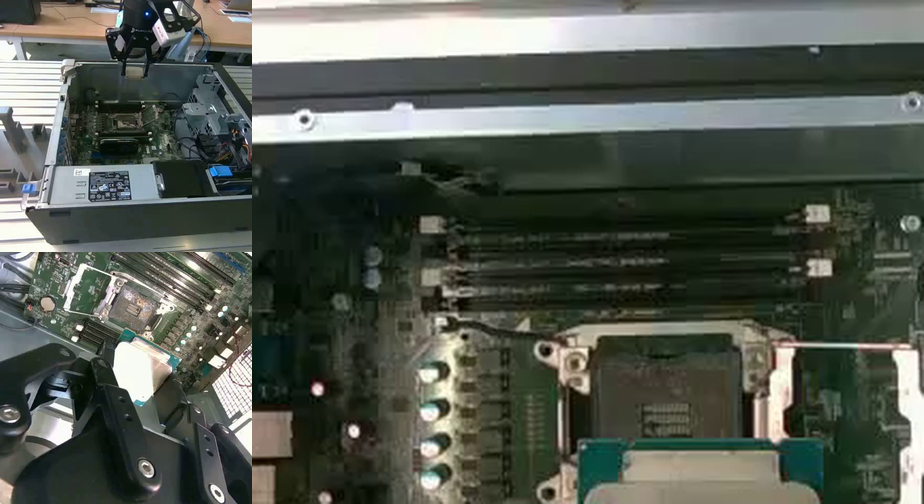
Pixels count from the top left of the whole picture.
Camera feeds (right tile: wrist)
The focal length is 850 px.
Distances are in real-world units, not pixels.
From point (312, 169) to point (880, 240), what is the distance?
0.212m

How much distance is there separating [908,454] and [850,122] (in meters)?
0.145

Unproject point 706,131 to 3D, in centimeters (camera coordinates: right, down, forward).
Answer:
(2.7, -2.8, 19.4)

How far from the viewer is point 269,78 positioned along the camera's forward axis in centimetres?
19.9

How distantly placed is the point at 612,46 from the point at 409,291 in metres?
0.134

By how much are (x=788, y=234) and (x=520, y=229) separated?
0.106 meters

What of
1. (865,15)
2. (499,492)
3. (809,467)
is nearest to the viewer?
(809,467)

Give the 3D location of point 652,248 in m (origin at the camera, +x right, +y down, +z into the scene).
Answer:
(0.026, -0.001, 0.336)

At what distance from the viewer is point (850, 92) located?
0.615 ft

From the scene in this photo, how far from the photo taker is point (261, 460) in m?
0.319

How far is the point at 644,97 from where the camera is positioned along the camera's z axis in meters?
0.192

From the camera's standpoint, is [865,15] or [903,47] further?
[865,15]

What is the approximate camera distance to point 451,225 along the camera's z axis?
1.101ft

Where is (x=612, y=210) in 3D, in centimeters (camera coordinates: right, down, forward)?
(1.0, -1.7, 33.9)

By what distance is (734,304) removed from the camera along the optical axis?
332 mm

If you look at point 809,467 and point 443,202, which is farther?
point 443,202

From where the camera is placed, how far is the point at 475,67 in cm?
19.5

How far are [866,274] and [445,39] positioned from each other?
205 millimetres

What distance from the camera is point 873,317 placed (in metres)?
0.328

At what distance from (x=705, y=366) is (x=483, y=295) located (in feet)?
0.299

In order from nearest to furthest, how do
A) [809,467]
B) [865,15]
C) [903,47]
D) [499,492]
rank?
[809,467] < [903,47] < [499,492] < [865,15]

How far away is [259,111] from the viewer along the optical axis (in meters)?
0.199

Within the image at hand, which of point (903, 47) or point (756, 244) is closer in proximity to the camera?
point (903, 47)
